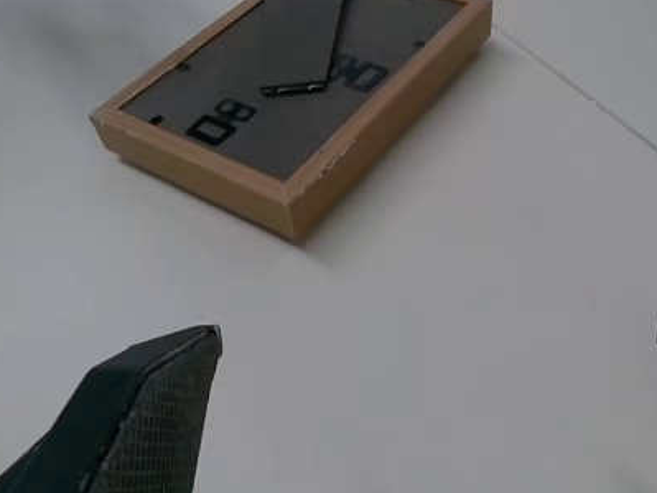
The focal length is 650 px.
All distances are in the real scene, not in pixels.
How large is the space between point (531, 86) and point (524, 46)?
0.108 ft

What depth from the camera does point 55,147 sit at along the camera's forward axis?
12.69 inches

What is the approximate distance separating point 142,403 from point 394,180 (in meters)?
0.218

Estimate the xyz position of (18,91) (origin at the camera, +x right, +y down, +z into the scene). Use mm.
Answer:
(-160, -80, 352)

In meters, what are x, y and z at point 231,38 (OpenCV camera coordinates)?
(-0.046, -0.099, 0.319)

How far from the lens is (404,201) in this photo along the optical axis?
27.1 cm

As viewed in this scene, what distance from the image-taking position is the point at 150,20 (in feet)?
1.249

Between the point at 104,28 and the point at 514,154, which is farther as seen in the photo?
the point at 104,28

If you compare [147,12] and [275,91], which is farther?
[147,12]

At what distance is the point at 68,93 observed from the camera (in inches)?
13.67

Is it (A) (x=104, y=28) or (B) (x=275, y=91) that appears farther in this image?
(A) (x=104, y=28)

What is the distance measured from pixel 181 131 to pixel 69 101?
10.0 cm

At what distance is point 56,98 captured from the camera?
1.135ft

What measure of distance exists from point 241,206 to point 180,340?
0.172 m

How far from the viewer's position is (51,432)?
0.068 meters

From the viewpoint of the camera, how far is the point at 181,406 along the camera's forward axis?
8.7cm

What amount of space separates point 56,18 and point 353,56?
19.8 centimetres

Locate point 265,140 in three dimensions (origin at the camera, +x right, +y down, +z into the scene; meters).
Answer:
(-0.025, -0.042, 0.266)

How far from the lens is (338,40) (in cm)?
30.6

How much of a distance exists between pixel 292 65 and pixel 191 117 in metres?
0.051

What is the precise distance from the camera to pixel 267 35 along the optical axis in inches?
12.45
